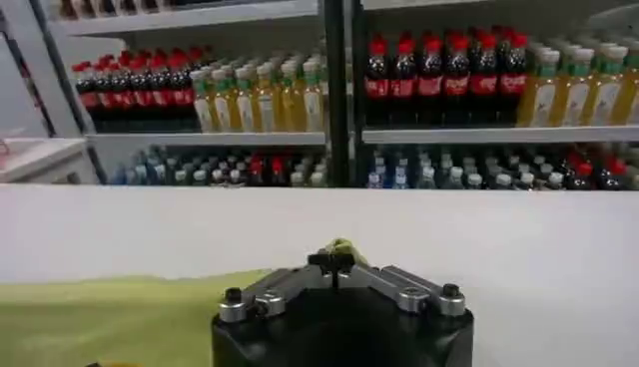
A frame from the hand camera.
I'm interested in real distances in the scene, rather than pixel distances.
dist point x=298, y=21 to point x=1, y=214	994 millimetres.
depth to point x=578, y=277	321 millimetres.
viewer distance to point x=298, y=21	1161 millimetres.
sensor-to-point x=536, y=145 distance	1091 millimetres.
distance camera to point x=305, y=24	1172 millimetres.
